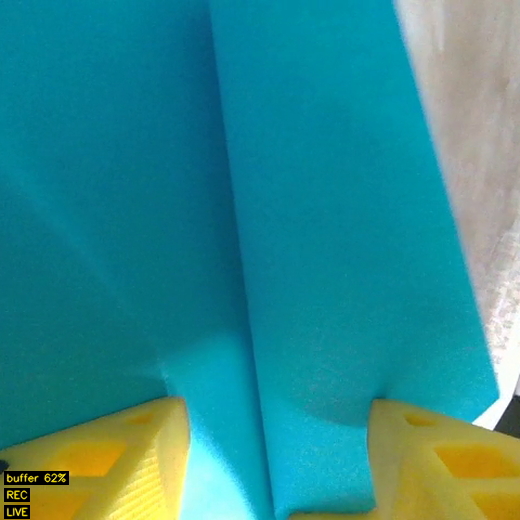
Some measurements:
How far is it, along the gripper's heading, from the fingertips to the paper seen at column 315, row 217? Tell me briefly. About 0.011 meters.
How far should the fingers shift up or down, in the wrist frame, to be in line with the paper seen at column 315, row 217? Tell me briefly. 0.043 meters up in the wrist view.
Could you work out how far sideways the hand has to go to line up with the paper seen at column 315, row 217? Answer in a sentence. I'd say 0.007 meters right.
